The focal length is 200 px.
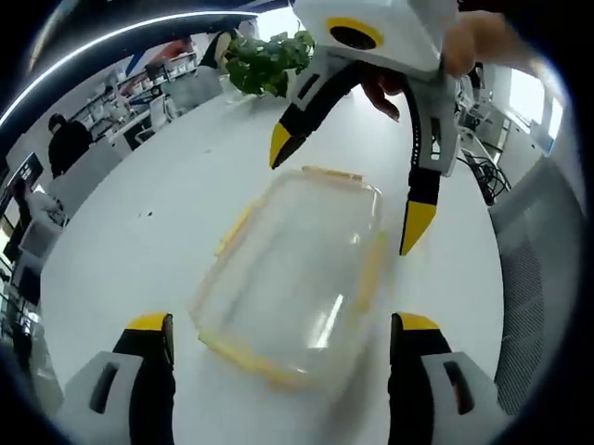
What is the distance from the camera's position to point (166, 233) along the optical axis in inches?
10.90

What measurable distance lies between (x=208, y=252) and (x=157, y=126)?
8.650 feet

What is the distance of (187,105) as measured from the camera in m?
1.70

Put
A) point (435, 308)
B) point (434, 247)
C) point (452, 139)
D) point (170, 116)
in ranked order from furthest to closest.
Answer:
point (170, 116) → point (434, 247) → point (435, 308) → point (452, 139)

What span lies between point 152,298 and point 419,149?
0.33m

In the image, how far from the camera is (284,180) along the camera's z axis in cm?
30.5

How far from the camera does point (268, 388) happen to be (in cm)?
13.2

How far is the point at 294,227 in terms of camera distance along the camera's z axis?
0.798ft

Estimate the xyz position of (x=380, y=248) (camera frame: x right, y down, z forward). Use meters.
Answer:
(0.098, 0.027, 0.206)

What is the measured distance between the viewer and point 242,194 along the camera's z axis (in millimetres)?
300

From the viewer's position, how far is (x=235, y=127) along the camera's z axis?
502 millimetres

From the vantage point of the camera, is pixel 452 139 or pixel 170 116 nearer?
pixel 452 139

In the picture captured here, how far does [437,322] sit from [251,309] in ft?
0.64

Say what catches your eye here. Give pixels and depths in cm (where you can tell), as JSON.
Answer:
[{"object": "green leafy plant", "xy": [264, 60], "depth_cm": 43.8}, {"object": "clear rectangular plastic food container", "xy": [297, 269]}]

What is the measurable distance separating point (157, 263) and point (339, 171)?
317 millimetres

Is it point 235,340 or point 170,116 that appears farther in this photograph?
point 170,116

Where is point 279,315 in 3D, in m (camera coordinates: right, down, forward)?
(-0.013, 0.088, 0.177)

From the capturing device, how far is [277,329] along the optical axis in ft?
0.55
